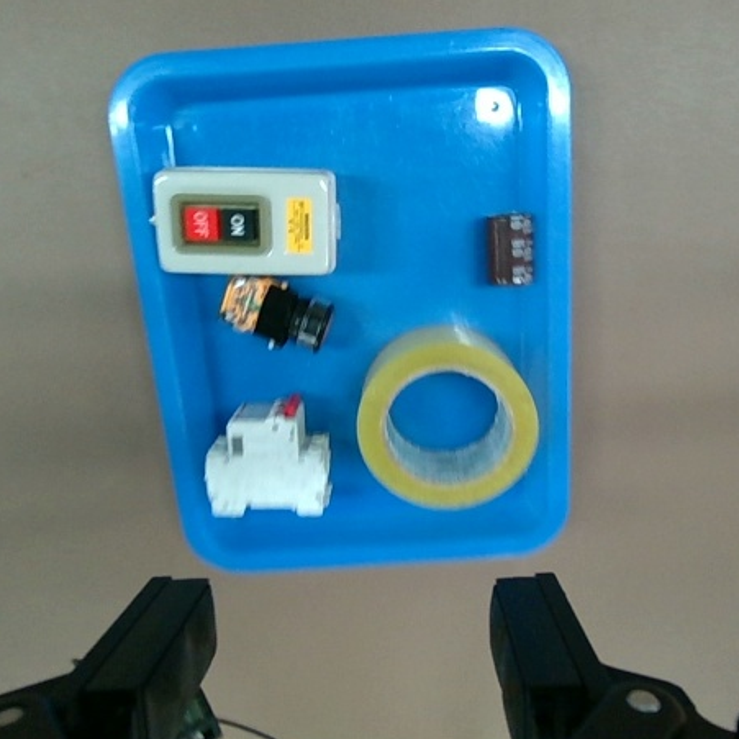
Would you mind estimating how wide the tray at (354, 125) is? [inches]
10.5

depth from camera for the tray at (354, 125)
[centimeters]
38.9

